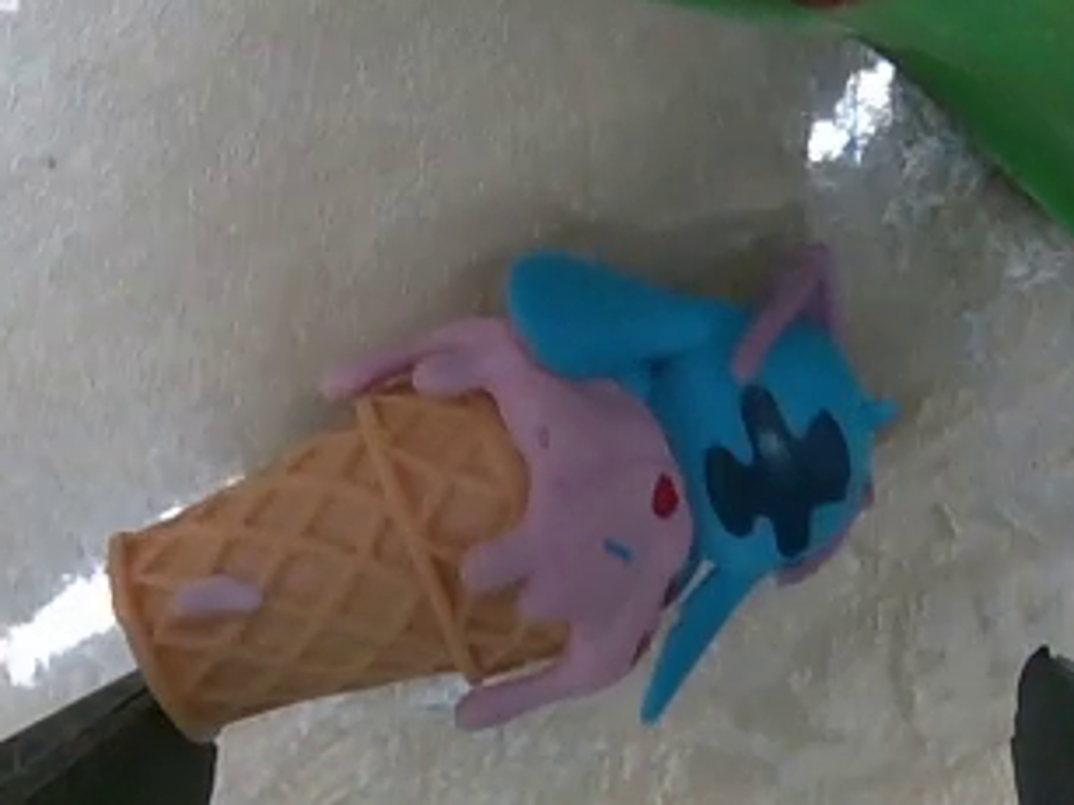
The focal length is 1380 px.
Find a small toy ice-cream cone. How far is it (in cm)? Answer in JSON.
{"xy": [309, 582], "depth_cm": 12.2}
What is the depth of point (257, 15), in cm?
13.4
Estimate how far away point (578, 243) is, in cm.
14.6
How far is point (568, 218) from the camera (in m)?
0.144
